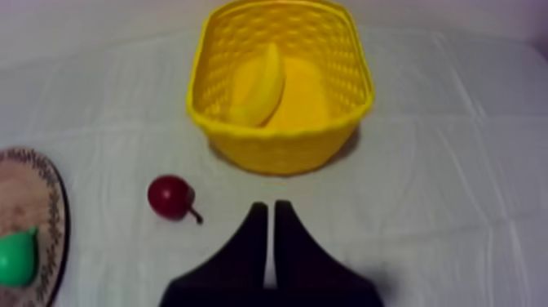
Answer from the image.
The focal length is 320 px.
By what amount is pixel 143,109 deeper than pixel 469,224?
8.4 centimetres.
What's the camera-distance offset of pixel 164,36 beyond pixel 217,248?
17.4 centimetres.
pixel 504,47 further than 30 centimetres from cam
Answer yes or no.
Yes.
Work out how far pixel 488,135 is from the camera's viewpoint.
39.9 centimetres.
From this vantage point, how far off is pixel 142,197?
35.1 centimetres.
